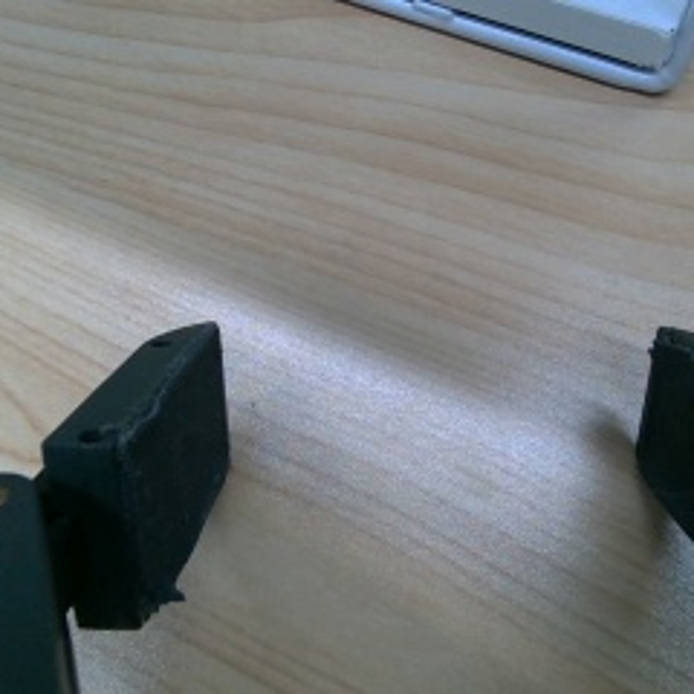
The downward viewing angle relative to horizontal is 62°.
